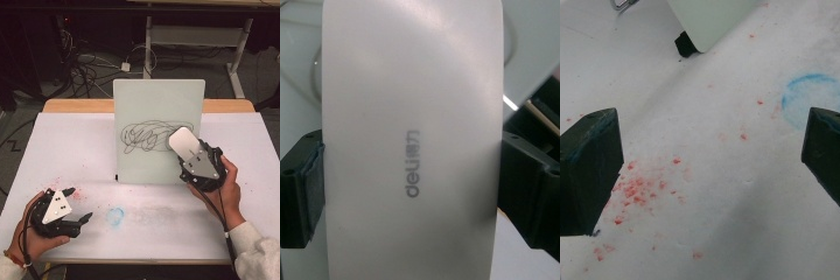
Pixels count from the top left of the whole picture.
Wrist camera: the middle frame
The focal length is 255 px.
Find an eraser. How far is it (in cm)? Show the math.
Pixel: (410, 88)
Edge pixels: (323, 140), (501, 140)
Size in the image = 501 − 323 = 178 px
Actual size ≈ 6.2 cm
Depth = focal length × actual size / size in the image = 255 × 6.2 / 178 = 8.9 cm
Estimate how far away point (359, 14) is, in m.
0.085
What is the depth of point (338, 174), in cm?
8.9
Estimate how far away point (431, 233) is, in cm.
9.1
